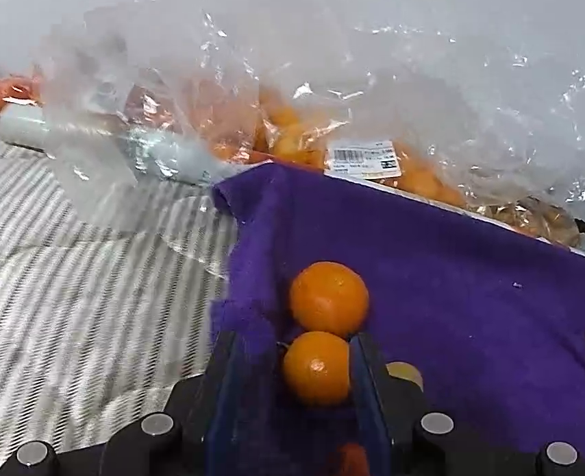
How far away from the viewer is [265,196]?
0.239 m

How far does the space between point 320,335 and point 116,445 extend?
11.3 cm

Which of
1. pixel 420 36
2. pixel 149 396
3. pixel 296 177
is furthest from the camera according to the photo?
pixel 420 36

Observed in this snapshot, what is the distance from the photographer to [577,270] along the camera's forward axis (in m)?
0.299

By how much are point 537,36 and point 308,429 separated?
1.428ft

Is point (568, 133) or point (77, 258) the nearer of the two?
point (77, 258)

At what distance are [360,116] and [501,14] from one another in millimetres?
204

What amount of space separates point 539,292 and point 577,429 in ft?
0.415

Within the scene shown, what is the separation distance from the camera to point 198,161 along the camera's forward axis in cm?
26.5

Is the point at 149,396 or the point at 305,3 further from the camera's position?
the point at 305,3

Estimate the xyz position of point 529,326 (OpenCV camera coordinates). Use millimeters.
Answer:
(167, 62, 260)

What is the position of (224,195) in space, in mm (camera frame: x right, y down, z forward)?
(-40, -25, 244)

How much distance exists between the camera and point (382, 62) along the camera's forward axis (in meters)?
0.342

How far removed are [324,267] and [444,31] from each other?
0.949 ft

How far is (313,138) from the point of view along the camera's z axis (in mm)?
325

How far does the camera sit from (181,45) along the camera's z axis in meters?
0.287

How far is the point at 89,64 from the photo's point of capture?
256mm

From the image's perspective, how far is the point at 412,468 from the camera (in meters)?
0.070

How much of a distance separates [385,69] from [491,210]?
15.7 cm

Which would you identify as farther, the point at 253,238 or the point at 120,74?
the point at 120,74

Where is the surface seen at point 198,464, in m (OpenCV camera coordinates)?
(-0.018, 0.043, 0.071)

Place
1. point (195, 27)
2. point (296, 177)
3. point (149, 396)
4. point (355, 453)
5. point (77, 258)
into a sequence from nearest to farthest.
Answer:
1. point (355, 453)
2. point (149, 396)
3. point (77, 258)
4. point (296, 177)
5. point (195, 27)

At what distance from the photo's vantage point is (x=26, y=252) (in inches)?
7.81
